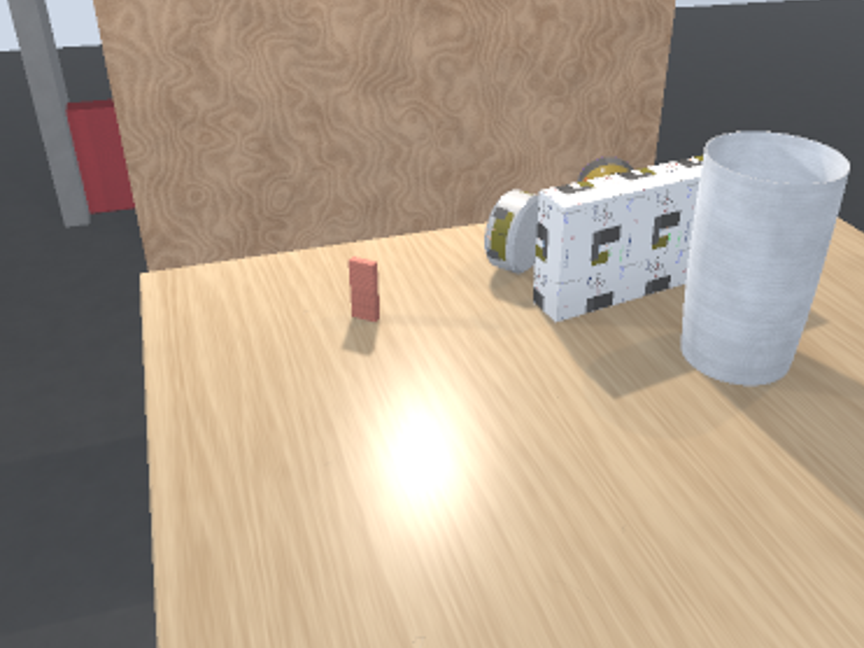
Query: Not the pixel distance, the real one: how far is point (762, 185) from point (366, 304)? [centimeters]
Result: 38
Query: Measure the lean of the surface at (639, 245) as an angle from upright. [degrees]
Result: 0
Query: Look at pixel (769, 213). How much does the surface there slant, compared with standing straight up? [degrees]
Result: 0
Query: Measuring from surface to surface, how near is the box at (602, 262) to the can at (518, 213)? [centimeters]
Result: 4
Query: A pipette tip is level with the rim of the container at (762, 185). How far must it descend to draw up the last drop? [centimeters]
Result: 19
